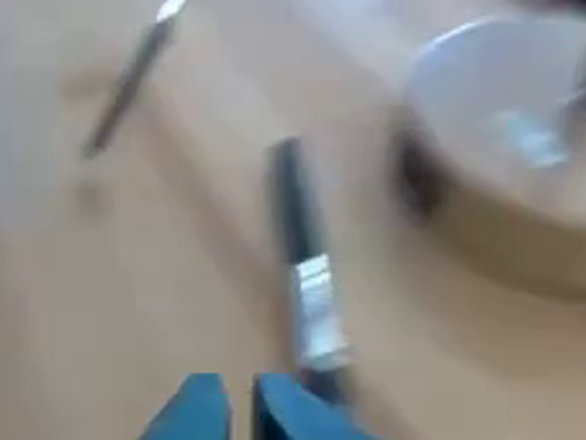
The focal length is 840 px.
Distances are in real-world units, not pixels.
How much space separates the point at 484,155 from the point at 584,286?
2.26 inches

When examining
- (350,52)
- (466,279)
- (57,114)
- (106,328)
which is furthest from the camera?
(350,52)

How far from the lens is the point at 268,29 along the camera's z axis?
0.43 m

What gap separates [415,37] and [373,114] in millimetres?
69

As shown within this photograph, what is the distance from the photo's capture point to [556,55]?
1.185 ft

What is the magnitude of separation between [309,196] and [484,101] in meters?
0.08

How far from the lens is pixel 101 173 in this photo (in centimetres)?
34.9

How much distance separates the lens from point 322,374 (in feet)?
0.88

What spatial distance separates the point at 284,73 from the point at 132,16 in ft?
0.31

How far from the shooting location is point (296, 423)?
88 millimetres

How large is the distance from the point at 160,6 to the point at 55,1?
2.31 inches

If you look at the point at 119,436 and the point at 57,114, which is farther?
the point at 57,114

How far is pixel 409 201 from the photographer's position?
34.0 cm

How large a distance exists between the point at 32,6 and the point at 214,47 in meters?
0.11

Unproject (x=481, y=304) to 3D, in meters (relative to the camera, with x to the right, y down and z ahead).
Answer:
(0.065, 0.030, 0.305)

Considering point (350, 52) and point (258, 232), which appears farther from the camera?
point (350, 52)

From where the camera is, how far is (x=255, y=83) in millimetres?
400

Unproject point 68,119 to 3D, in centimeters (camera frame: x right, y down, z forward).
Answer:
(-10.3, -4.6, 37.5)

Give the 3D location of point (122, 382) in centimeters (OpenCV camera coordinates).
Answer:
(-5.7, 5.4, 27.0)

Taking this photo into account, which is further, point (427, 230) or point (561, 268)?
point (427, 230)

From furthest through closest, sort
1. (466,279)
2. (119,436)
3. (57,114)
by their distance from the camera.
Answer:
(57,114) > (466,279) > (119,436)

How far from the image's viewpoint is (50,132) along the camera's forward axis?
14.50 inches

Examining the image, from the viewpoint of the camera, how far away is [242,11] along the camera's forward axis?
44.6cm
